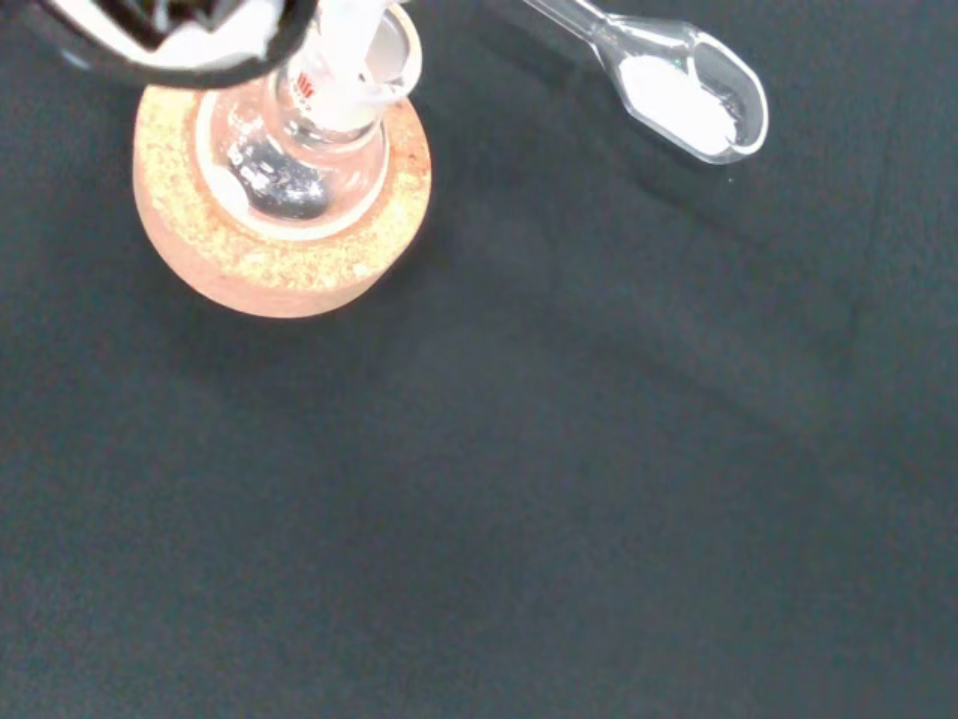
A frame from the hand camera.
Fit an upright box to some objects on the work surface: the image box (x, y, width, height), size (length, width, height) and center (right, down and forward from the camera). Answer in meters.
- cork ring stand: [133, 87, 298, 231], [0.078, 0.057, 0.031], [-0.055, -0.041, 0.260] m

